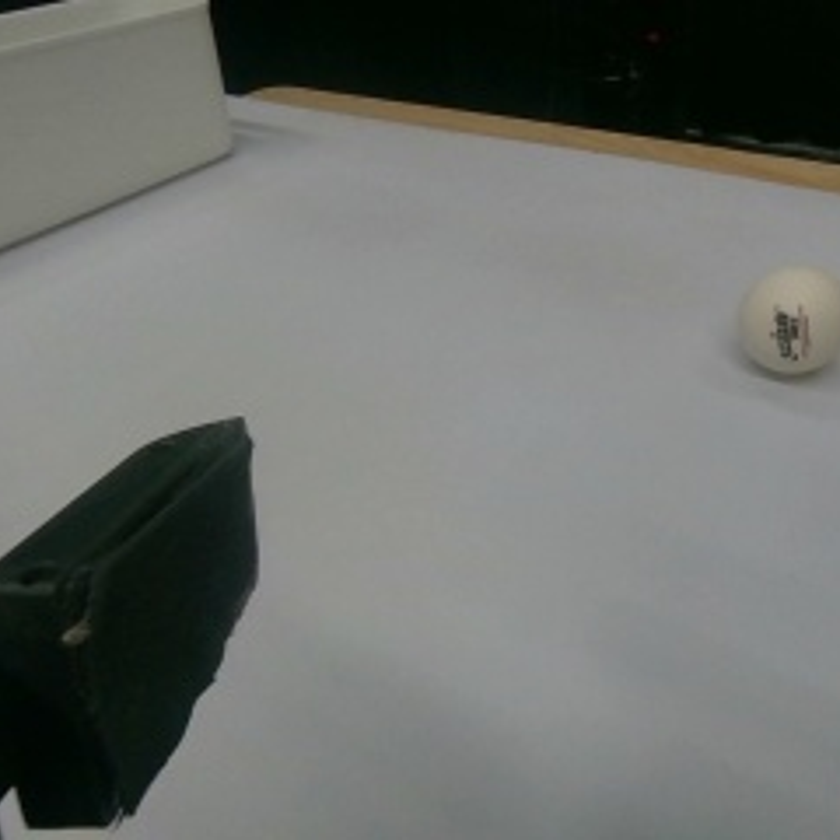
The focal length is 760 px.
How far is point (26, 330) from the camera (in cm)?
34.9
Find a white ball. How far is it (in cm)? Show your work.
Location: (796, 306)
Edge pixels: (794, 267), (794, 372)
Span in pixels = 372 - 267 = 105 px
Actual span: about 3.9 cm
Depth = focal length * actual span / span in pixels = 760 * 3.9 / 105 = 28.2 cm
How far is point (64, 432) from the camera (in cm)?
28.8
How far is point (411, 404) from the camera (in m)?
0.292
